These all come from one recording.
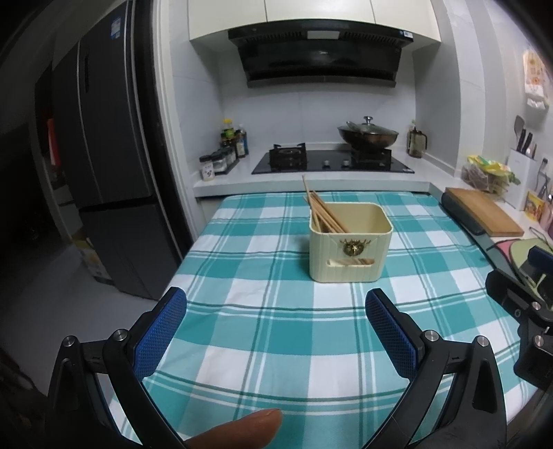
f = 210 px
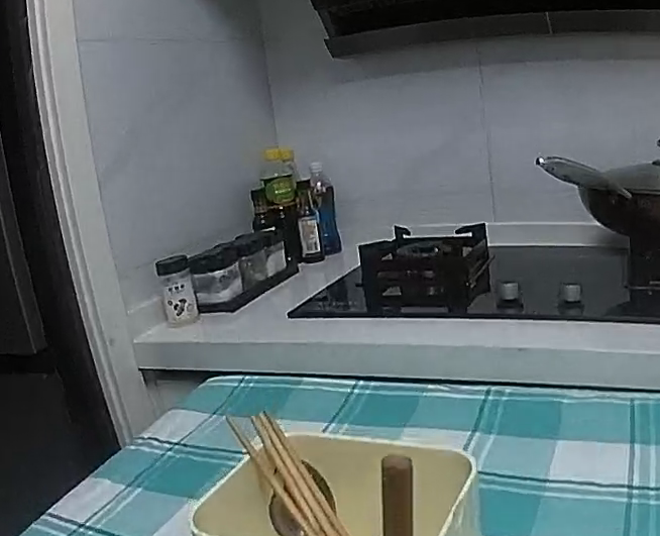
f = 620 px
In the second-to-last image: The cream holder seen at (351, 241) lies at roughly 36.3 cm from the camera.
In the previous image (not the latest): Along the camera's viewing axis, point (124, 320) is 115.9 cm out.
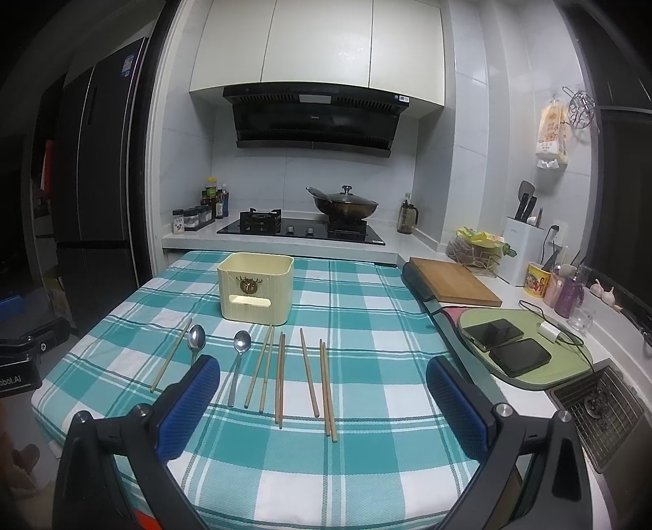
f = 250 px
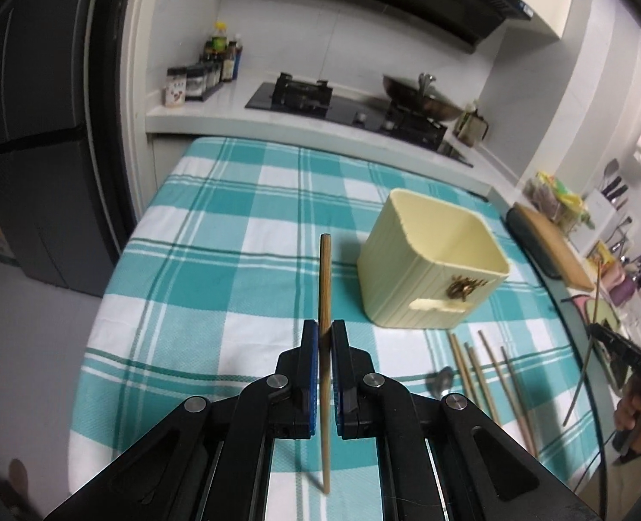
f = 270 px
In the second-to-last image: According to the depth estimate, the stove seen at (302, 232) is 113.0 cm from the camera.
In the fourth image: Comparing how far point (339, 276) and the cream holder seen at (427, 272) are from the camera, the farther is point (339, 276).
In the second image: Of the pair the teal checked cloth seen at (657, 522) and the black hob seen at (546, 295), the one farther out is the black hob.
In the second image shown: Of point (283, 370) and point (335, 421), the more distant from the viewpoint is point (283, 370).
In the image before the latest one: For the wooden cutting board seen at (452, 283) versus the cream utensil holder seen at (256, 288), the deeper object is the wooden cutting board.
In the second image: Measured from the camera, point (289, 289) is 113.2 cm away.
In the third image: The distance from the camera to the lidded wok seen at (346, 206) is 108.5 cm.
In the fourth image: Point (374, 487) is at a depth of 18.6 cm.
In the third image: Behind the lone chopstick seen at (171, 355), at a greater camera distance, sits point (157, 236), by 50.0 cm.
